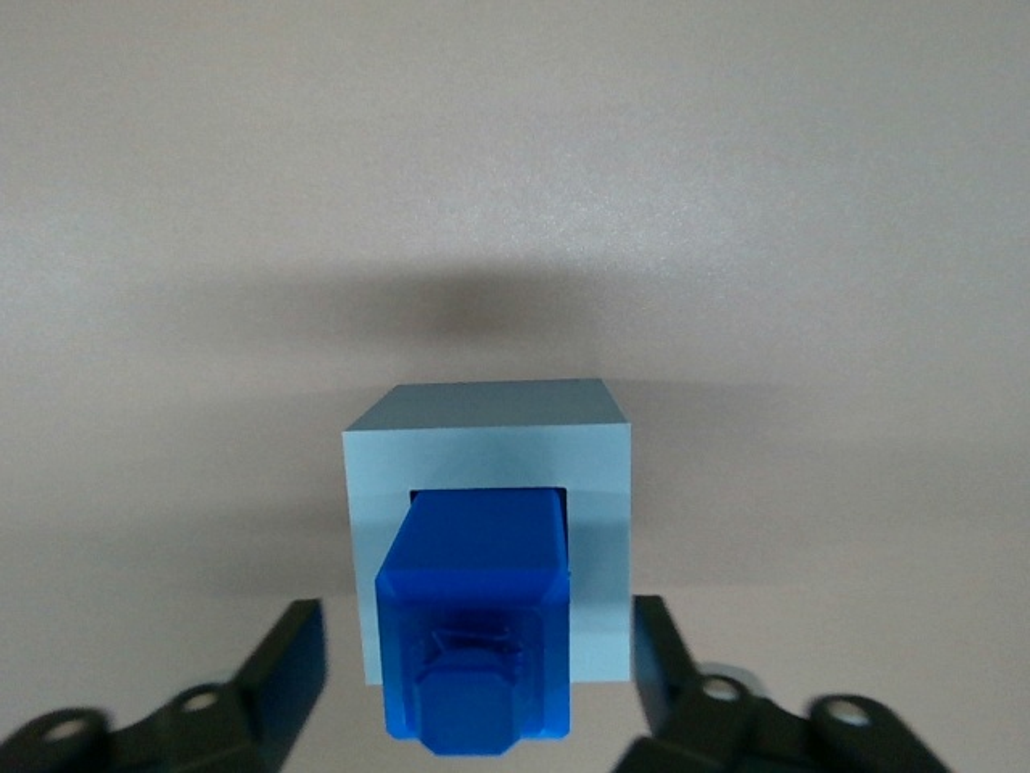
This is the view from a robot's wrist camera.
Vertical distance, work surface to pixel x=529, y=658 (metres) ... 0.141
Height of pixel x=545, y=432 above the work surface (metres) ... 0.080
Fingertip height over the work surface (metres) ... 0.126
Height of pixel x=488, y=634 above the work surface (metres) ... 0.141
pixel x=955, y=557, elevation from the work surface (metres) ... 0.000
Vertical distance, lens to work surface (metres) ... 0.269
